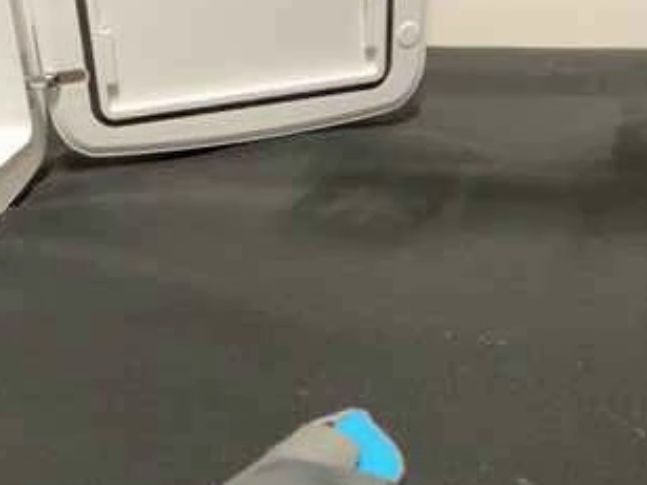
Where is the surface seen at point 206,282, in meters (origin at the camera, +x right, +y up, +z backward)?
(-0.058, -0.020, -0.466)

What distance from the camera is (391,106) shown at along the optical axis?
27.13 inches

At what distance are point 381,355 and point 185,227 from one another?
0.576ft

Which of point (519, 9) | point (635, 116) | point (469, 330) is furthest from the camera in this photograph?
point (519, 9)

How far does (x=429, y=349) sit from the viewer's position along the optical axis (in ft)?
1.327

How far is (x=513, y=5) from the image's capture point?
846 mm

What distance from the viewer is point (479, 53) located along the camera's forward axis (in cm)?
85.3

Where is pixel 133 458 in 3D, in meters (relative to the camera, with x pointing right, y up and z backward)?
(-0.070, -0.079, -0.334)

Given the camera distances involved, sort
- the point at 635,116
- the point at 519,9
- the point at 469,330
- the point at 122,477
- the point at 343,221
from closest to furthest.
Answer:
the point at 122,477
the point at 469,330
the point at 343,221
the point at 635,116
the point at 519,9

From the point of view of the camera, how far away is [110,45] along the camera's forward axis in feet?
1.984

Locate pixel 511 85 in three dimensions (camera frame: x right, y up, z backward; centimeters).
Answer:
(14.3, 11.9, -77.0)

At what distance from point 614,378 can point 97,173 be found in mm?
365

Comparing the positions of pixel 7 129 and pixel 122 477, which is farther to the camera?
pixel 7 129

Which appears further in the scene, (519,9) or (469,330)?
(519,9)

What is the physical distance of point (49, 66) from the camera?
0.592 metres

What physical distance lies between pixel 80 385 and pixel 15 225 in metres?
0.189

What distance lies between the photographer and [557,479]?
0.324 metres

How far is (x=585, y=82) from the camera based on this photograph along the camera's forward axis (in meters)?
0.762

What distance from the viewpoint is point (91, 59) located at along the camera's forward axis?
60.1cm

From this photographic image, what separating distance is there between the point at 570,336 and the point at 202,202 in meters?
0.242

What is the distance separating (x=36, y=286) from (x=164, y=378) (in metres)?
0.118

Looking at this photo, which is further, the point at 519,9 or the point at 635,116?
the point at 519,9

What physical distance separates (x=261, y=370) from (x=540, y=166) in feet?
0.923
